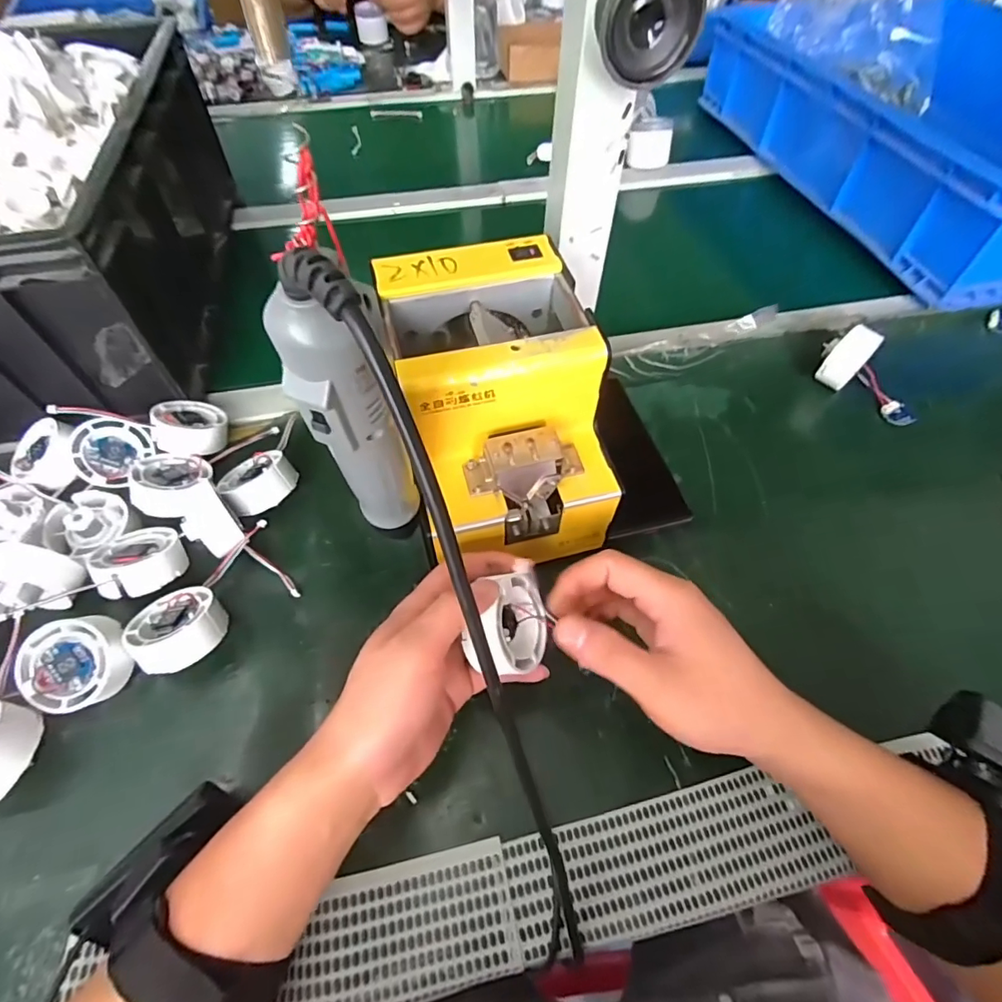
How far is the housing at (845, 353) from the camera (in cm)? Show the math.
Opposite edges: (869, 327), (821, 383)
Physical span ≈ 6.6 cm
Apparent span = √((869 - 821)² + (383 - 327)²) = 74 px
Focal length ≈ 510 px
Distance from the camera = focal length · physical span / apparent span = 510 · 6.6 / 74 = 45.5 cm
